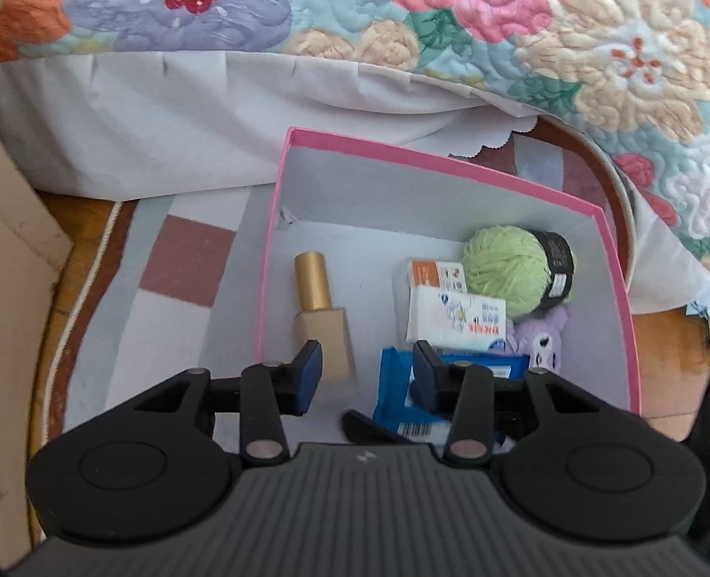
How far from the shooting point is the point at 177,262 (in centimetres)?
25.0

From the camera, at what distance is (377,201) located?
0.862 ft

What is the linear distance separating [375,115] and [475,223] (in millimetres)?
130

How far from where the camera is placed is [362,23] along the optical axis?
19.7 cm

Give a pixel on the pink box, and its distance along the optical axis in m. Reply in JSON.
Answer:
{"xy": [453, 164], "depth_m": 0.218}

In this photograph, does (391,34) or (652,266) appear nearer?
(391,34)

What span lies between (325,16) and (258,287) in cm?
20.9

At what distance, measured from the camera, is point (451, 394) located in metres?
0.103

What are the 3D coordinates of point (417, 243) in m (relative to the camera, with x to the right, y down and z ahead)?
(0.057, -0.041, 0.312)

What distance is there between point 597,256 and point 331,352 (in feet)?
0.811

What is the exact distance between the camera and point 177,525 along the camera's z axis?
0.040 meters

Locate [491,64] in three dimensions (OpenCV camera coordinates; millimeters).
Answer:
(104, -170, 210)

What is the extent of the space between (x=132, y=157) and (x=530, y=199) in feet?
1.047

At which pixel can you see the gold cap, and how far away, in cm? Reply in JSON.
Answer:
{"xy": [312, 281], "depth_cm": 24.8}

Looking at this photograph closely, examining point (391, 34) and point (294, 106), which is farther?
point (294, 106)

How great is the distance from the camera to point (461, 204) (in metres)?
0.261

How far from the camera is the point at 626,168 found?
9.19 inches

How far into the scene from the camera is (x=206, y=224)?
267 millimetres

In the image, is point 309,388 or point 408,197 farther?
point 408,197
